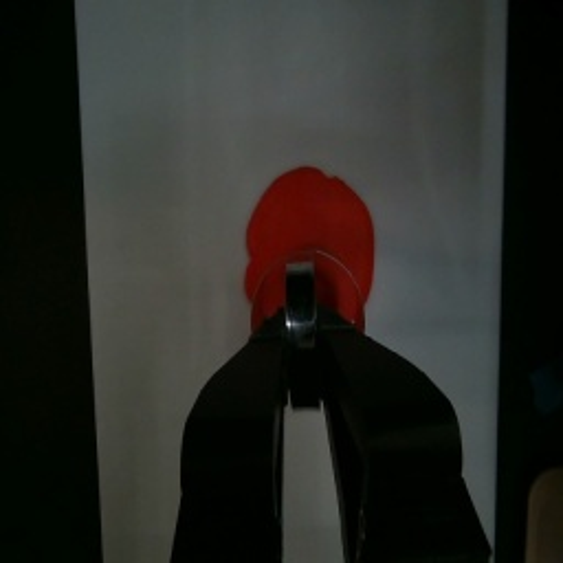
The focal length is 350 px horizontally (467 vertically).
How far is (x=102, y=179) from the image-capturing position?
22.6 centimetres

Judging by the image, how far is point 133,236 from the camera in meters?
0.228

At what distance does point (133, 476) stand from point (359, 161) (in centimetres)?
22.3

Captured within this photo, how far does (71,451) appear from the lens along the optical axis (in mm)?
239

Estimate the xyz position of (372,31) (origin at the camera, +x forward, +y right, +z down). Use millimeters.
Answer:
(217, 58, -119)

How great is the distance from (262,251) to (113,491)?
16.5 centimetres

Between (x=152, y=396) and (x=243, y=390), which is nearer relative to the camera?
(x=243, y=390)

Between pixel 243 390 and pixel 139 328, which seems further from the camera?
pixel 139 328

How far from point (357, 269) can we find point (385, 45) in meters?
0.108

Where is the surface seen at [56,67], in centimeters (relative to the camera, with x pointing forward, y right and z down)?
(22.2, -14.7, -10.5)

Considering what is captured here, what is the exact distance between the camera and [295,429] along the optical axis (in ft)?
0.765

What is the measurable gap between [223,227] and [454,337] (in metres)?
0.163

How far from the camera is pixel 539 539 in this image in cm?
22.9

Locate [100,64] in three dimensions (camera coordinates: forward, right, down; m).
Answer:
(0.222, -0.118, -0.106)

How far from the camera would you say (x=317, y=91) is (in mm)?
220

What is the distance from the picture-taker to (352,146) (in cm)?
22.2

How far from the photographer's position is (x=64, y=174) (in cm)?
22.7

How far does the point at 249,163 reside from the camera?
0.224 metres

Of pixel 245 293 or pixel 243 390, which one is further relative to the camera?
pixel 245 293

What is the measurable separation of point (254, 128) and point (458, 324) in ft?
0.544

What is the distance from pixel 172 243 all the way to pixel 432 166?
0.570ft
